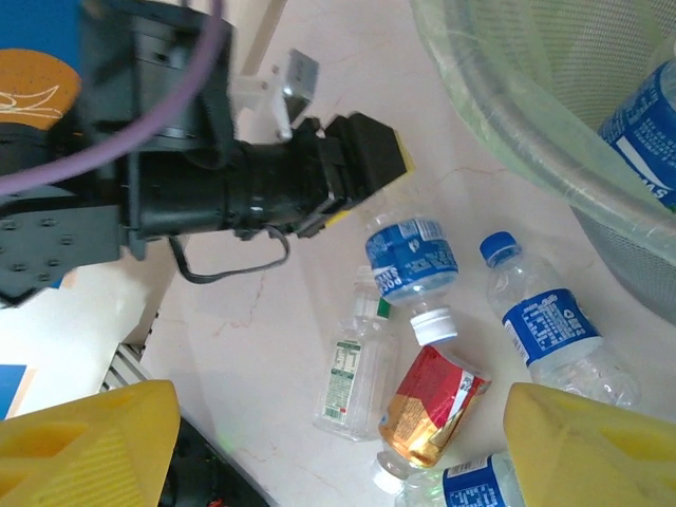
[request] To close the horizontal gap between the blue-labelled bottle near 564,351 and the gripper by moving only the blue-labelled bottle near 564,351, should it be shifted right or left?
[reply] left
[request] If the camera had to face the blue cap near 499,247 squarely, which way would it rotate, left or right?
[reply] right
[request] Compared with the blue-labelled bottle near 564,351, which side edge of the frame is the red-and-gold labelled bottle near 439,390 farther from, left or right?
[reply] right
[request] A hand reaching in from which edge of the photo is more likely to knock the blue cap near 499,247, left or right?
[reply] right
